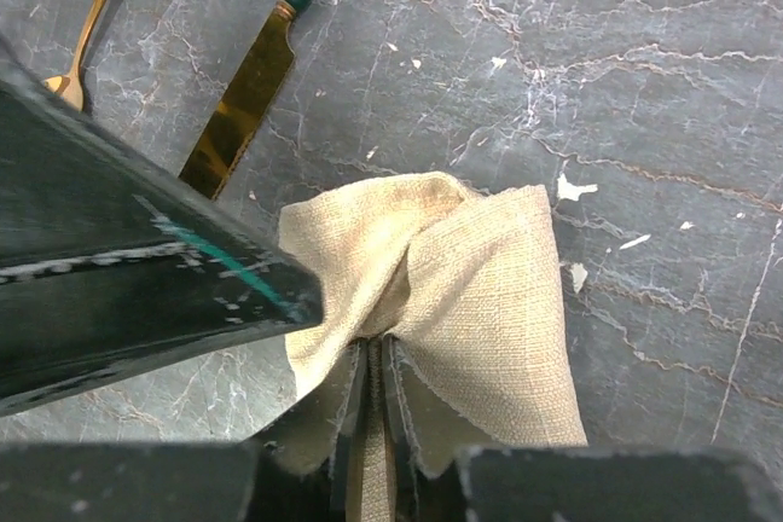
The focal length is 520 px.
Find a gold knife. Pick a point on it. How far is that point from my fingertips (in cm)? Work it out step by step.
Where the fingertips would meet: at (374, 350), depth ≈ 15.0 cm
Gold knife: at (249, 96), depth ≈ 18.5 cm
Forward = object depth − fingertip depth = 18.5 − 15.0 = 3.5 cm
Right of the fingertips ≈ -4.5 cm
Down from the fingertips ≈ -8.6 cm
Straight-line distance = √(forward² + right² + down²) = √(3.5² + (-4.5)² + (-8.6)²) = 10.3 cm
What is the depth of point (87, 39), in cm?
21.7
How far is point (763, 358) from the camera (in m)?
0.131
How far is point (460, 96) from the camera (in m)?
0.163
